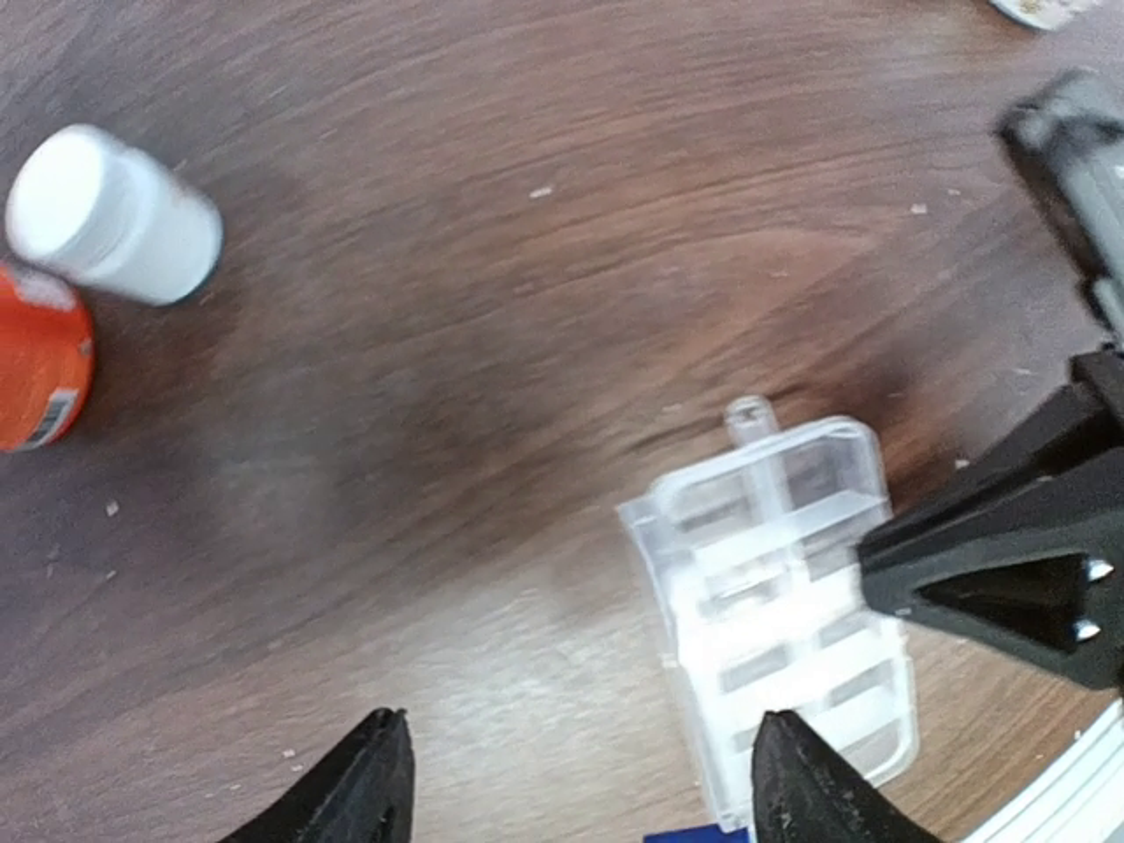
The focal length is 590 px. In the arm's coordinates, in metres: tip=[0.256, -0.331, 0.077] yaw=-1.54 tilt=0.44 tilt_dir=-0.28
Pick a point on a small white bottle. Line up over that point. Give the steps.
Small white bottle: at (116, 213)
Going straight down, the gripper lands at: (549, 625)
Offset right in the image ≈ -0.101 m
Offset up in the image ≈ 0.102 m
Image right, in the arm's axes = (cos(yaw), sin(yaw)) = (cos(-1.54), sin(-1.54)) = (0.031, -1.000)
Image up, in the arm's axes = (-sin(yaw), cos(yaw)) = (1.000, 0.031)
Move = offset right × image right + offset up × image up = -0.101 × (0.031, -1.000) + 0.102 × (1.000, 0.031) = (0.099, 0.104) m
Goal = tip + move = (0.256, -0.331) + (0.099, 0.104) = (0.355, -0.227) m
Distance to move = √(0.099² + 0.104²) = 0.144 m
Lined up to begin with (within 0.02 m)? 0.144 ≥ 0.02, so no
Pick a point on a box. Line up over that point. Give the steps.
Box: at (780, 606)
Going straight down, the gripper lands at: (549, 625)
Offset right in the image ≈ 0.071 m
Offset up in the image ≈ 0.001 m
Image right, in the arm's axes = (cos(yaw), sin(yaw)) = (cos(-1.54), sin(-1.54)) = (0.031, -1.000)
Image up, in the arm's axes = (-sin(yaw), cos(yaw)) = (1.000, 0.031)
Move = offset right × image right + offset up × image up = 0.071 × (0.031, -1.000) + 0.001 × (1.000, 0.031) = (0.003, -0.071) m
Goal = tip + move = (0.256, -0.331) + (0.003, -0.071) = (0.259, -0.402) m
Distance to move = √(0.003² + (-0.071)²) = 0.071 m
Lined up to begin with (within 0.02 m)? 0.071 ≥ 0.02, so no
